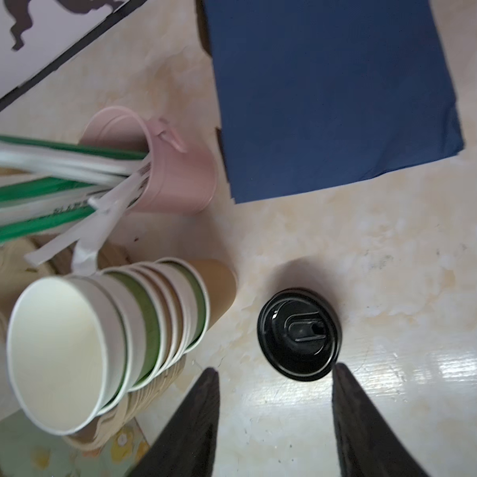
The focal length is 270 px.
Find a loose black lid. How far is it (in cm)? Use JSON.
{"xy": [299, 332], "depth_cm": 29.5}
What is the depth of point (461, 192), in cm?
26.2
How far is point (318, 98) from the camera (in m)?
0.243
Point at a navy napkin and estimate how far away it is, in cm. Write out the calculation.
Pixel: (333, 94)
Endpoints: (218, 102), (446, 61)
Span in pixels = sqrt((446 - 218)^2 + (102 - 61)^2) = 232 px
Actual span ≈ 19.8 cm
Depth = focal length * actual span / span in pixels = 270 * 19.8 / 232 = 23.0 cm
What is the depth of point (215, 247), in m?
0.348
